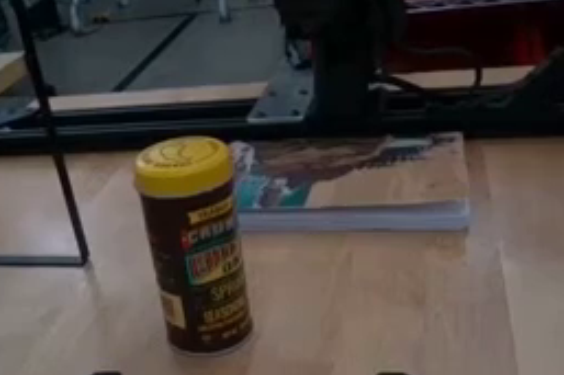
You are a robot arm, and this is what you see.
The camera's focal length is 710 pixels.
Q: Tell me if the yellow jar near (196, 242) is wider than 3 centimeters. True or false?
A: True.
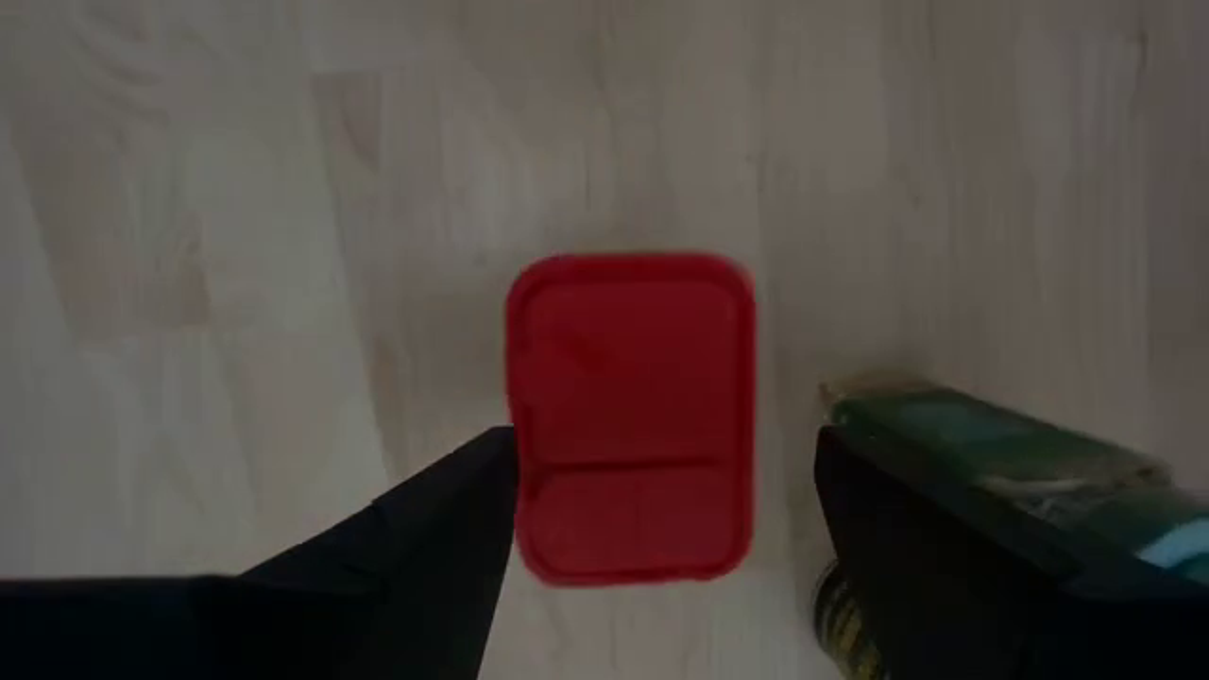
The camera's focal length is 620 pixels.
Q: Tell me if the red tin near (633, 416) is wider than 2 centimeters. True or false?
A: True.
